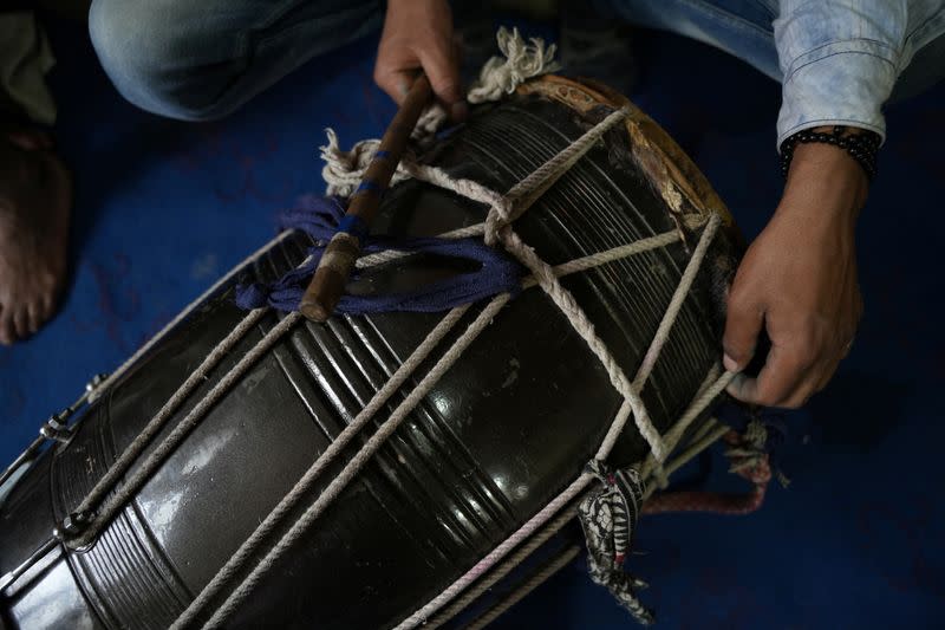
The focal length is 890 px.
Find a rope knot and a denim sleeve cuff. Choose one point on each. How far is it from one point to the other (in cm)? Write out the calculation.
Rope knot: pixel (613, 532), depth ≈ 60.6 cm
Denim sleeve cuff: pixel (838, 88), depth ≈ 60.5 cm
Difference across the image ≈ 34.0 cm
Depth difference = 60.6 - 60.5 = 0.1 cm
Total distance = √(difference across the image² + depth difference²) = √(34.0² + 0.1²) = 34.0 cm
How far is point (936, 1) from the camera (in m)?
0.66
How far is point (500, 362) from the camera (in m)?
0.60
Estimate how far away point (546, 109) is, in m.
0.70
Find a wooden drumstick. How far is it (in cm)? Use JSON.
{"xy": [363, 208], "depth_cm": 58.3}
